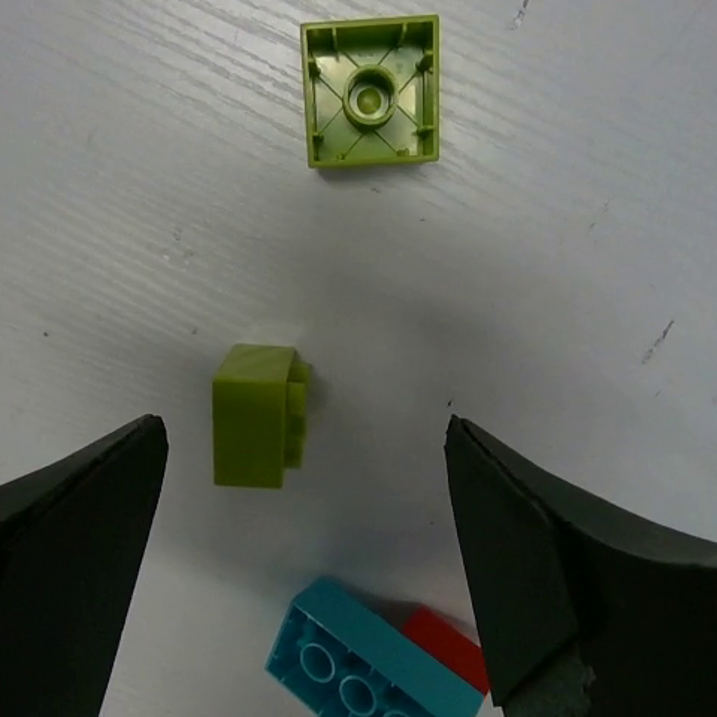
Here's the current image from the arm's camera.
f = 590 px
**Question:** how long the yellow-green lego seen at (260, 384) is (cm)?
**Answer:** 4.1 cm

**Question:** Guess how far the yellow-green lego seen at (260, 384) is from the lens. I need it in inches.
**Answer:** 5.9 in

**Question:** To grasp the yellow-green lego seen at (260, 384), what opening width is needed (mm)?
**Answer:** 26 mm

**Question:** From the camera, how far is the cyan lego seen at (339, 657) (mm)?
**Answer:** 184 mm

